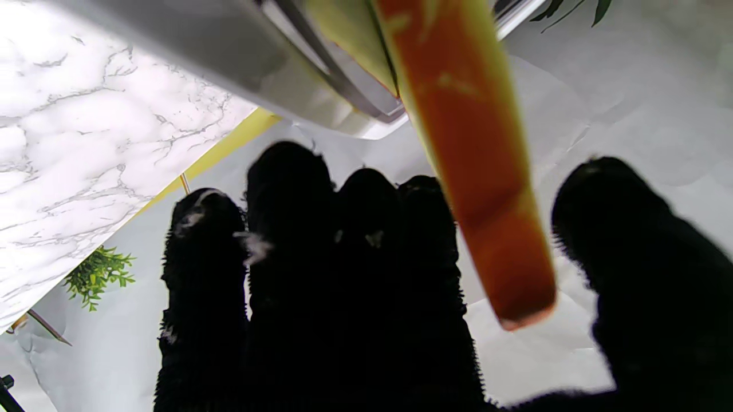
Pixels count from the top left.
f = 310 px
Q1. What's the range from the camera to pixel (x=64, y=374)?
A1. 22 in from the camera.

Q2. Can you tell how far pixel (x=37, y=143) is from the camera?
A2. I'd say 9 in.

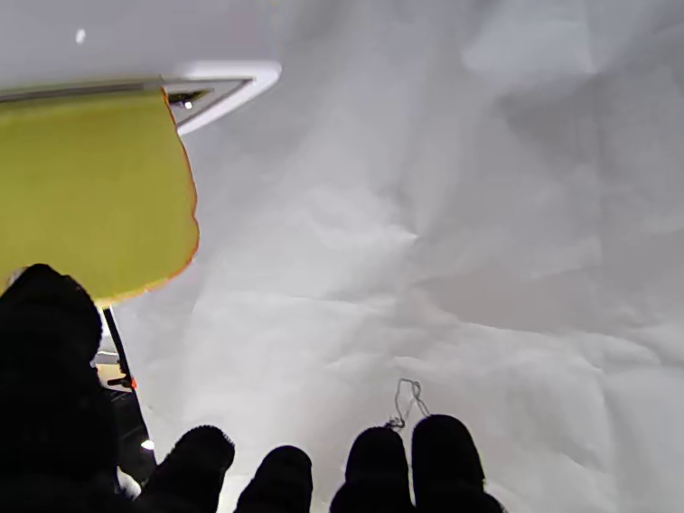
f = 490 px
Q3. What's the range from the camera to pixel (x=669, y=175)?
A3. 25 in from the camera.

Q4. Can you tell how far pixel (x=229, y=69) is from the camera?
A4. I'd say 8 in.

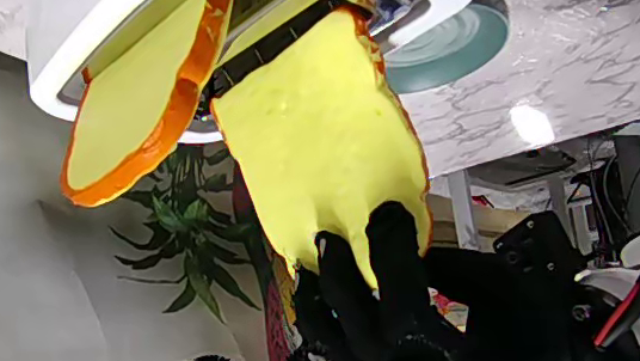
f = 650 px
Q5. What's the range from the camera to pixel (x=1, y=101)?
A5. 37 in from the camera.

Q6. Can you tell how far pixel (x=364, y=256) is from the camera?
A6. I'd say 12 in.

